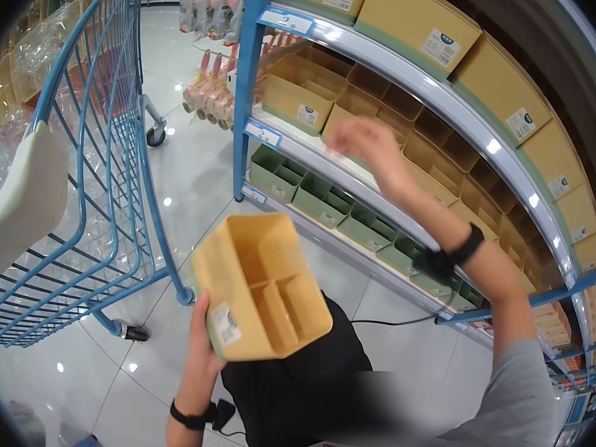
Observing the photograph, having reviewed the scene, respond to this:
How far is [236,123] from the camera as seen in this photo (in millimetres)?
486

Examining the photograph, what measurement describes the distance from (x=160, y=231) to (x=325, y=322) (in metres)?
0.43

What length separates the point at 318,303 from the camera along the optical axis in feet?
0.89

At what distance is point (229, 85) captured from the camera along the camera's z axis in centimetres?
41.8

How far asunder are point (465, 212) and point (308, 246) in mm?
551

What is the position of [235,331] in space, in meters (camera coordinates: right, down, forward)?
(-0.069, 0.118, 0.225)

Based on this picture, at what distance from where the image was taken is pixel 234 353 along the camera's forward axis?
0.23m

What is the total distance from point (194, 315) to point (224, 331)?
0.05 metres

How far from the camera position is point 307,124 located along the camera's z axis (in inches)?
18.57

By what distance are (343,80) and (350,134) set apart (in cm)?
29.0

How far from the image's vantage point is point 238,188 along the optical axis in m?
0.74

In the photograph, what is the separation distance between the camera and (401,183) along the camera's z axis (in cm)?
24.3

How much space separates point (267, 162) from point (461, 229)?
22.31 inches

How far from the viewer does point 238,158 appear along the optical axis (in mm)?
613

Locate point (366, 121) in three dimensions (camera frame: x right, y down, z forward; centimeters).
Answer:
(9.0, -13.5, 27.4)

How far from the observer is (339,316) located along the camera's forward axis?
0.41m

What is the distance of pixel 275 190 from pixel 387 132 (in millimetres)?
477

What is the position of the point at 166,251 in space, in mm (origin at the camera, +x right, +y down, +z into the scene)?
(-317, 67, 486)
